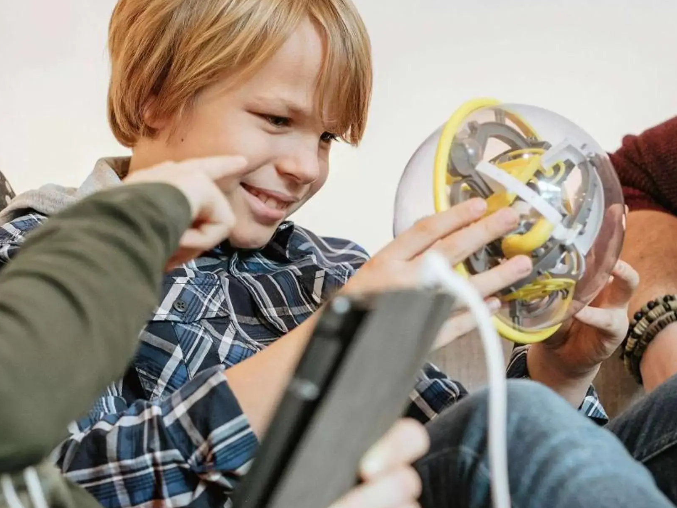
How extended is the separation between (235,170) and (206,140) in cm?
42

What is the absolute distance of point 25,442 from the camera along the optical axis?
0.62m

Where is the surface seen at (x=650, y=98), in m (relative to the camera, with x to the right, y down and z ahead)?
(0.59, -0.29, 2.28)

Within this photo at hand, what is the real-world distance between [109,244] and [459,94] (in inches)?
65.4

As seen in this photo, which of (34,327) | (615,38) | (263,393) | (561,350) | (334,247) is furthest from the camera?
(615,38)

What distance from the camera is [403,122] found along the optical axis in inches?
90.9

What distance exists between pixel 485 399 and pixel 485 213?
0.57 feet

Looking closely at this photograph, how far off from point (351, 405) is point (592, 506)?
11.0 inches

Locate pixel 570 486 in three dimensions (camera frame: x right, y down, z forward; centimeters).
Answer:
(16, 16, 81)

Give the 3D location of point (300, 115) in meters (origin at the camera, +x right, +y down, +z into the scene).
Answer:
(-0.04, -0.14, 1.26)

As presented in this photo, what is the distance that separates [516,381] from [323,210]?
1.41m

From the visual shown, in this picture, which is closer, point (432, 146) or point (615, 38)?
point (432, 146)

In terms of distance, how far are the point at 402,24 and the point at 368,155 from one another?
0.26 meters

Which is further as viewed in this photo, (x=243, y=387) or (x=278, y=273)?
(x=278, y=273)

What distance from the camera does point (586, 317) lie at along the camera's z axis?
46.0 inches

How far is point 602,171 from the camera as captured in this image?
3.59ft

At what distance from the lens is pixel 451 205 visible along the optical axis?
104 centimetres

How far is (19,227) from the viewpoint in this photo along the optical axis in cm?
125

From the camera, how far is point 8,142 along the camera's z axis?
233 centimetres

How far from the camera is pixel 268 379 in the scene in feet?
3.25

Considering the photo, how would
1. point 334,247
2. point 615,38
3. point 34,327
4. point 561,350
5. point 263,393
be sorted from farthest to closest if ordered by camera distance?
point 615,38 → point 334,247 → point 561,350 → point 263,393 → point 34,327

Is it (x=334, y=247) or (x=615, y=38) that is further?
(x=615, y=38)

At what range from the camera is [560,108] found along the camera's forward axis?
2284mm
